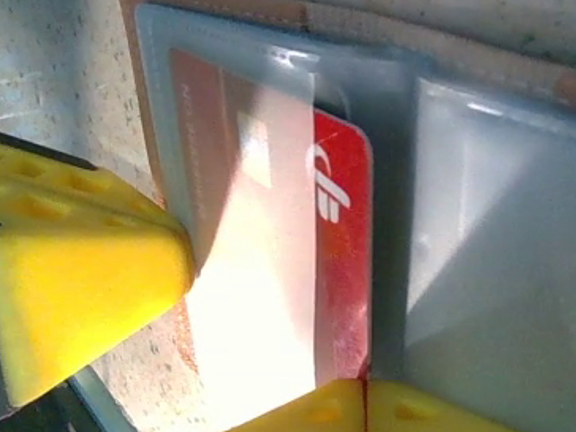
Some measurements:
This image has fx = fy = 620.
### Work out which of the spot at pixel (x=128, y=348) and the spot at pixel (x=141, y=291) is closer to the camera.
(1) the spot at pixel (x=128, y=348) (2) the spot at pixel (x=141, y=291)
(2)

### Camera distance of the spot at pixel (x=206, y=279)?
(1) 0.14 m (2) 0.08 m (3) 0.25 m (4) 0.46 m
(1)

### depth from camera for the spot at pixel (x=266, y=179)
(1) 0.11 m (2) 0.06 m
(1)

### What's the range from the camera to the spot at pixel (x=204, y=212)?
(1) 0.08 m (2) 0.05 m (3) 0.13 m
(3)

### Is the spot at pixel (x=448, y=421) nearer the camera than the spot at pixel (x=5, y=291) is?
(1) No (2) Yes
(2)

